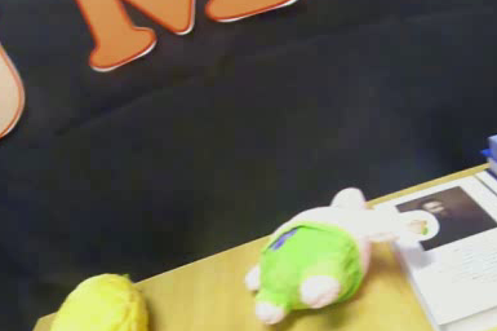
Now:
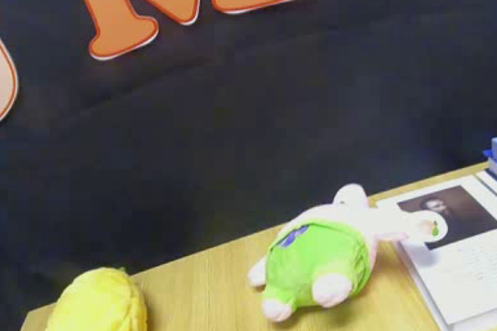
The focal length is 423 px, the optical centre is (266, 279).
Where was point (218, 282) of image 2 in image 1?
[219, 287]
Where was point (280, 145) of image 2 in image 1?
[280, 151]
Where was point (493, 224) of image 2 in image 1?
[491, 223]
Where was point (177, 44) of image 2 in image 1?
[175, 54]
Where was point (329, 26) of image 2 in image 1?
[323, 30]
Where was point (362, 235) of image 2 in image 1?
[352, 237]
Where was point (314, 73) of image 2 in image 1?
[310, 78]
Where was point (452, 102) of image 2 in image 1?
[452, 103]
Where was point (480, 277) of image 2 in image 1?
[476, 277]
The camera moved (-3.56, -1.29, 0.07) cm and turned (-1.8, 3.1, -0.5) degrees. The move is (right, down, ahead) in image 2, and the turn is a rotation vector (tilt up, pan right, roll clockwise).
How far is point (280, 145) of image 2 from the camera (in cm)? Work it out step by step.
Match in image 1: (280, 151)
Lens distortion: too large to triangulate
Depth by eye ≈ 70.1 cm
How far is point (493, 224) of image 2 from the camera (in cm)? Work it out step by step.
Match in image 1: (491, 223)
Lens distortion: too large to triangulate
Depth by eye ≈ 49.1 cm
